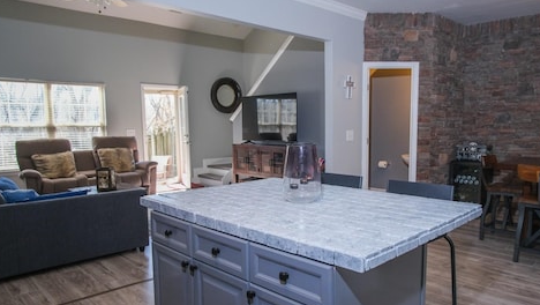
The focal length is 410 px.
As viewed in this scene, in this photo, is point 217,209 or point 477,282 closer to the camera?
point 217,209

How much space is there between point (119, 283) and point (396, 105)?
16.6 ft

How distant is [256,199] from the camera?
85.6 inches

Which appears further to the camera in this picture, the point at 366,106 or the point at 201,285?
the point at 366,106

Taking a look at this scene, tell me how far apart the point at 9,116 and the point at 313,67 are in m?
4.79

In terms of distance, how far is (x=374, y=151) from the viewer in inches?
278

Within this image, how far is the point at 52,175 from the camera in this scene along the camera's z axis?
21.0 ft

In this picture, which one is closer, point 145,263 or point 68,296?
point 68,296

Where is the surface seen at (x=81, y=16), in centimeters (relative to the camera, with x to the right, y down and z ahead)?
(-313, -225, 709)

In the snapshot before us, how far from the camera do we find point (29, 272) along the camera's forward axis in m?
3.59

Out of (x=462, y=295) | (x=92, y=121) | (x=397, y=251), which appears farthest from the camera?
(x=92, y=121)

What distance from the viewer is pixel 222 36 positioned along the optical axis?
8622 millimetres

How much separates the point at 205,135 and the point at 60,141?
8.86ft

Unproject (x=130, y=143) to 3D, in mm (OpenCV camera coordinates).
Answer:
(-2433, -145, 7328)

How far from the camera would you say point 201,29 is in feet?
27.1

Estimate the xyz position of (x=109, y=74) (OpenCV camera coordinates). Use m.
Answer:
(-2.82, -1.36, 7.40)

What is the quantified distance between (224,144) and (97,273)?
17.7 ft

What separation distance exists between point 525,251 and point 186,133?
20.1 feet

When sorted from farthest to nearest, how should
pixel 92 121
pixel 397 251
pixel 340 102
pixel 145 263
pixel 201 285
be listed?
1. pixel 92 121
2. pixel 340 102
3. pixel 145 263
4. pixel 201 285
5. pixel 397 251

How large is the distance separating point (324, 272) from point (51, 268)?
132 inches

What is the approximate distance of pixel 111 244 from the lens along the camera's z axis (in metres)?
3.97

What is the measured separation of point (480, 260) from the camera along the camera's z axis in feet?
12.0

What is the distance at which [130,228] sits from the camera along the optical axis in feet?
13.4
